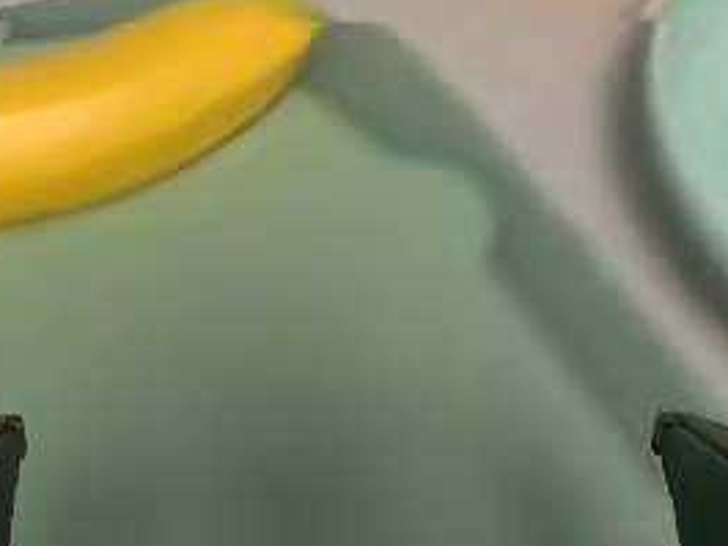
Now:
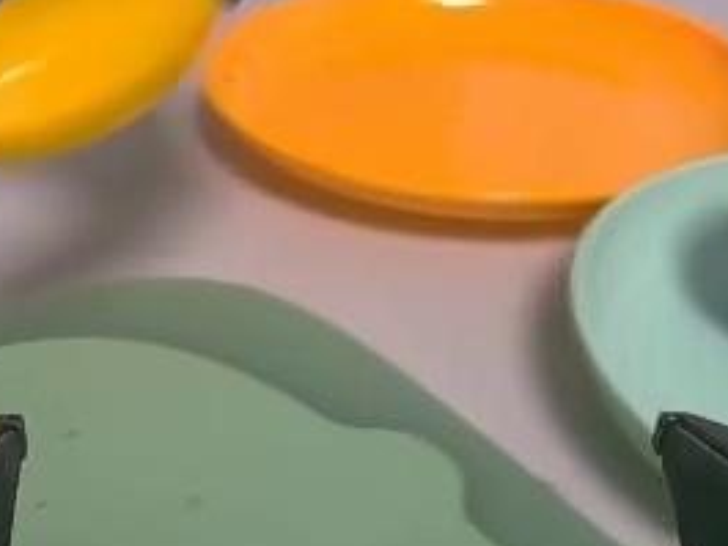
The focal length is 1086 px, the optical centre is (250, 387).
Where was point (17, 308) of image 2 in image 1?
[77, 3]
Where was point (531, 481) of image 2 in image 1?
[558, 241]
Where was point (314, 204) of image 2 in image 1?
out of view
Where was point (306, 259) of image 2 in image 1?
out of view
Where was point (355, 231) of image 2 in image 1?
out of view
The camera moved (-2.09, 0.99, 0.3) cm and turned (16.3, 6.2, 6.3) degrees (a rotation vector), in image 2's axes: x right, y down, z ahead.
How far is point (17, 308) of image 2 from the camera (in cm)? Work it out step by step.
In image 1: (77, 3)
Lens distortion: small
Corrected for the turn = (77, 3) rotated by (-16.3, -6.2, -6.3) degrees = (-57, 348)
Disparity in x = -57 - 17 = -74 px
Pixels from centre = -57 - 250 = -307 px
Depth = (focal length * move right - pixels from centre * move ahead) / disparity = (1086 * (-2.09) - (-307) * 0.3) / (-74) = (-2269.74 - (-92.1)) / (-74) = -2177.64 / (-74) = 29.4 cm
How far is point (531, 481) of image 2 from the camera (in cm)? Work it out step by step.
In image 1: (558, 241)
Lens distortion: small
Corrected for the turn = (558, 241) rotated by (-16.3, -6.2, -6.3) degrees = (433, 526)
Disparity in x = 433 - 531 = -98 px
Pixels from centre = 433 - 250 = 183 px
Depth = (focal length * move right - pixels from centre * move ahead) / disparity = (1086 * (-2.09) - 183 * 0.3) / (-98) = (-2269.74 - 54.9) / (-98) = -2324.64 / (-98) = 23.7 cm
